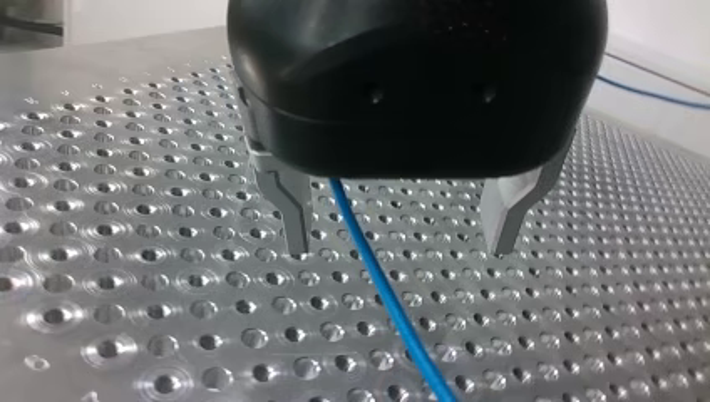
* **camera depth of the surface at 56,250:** 17 centimetres
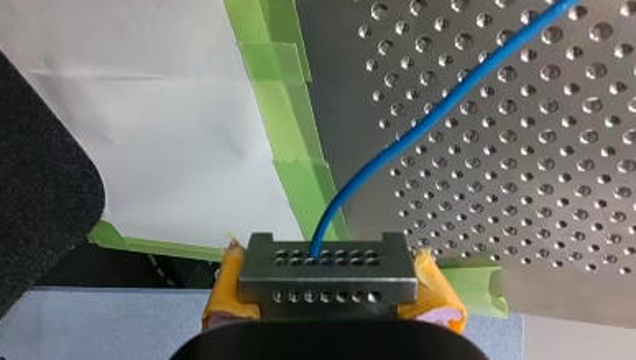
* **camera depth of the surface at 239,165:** 38 centimetres
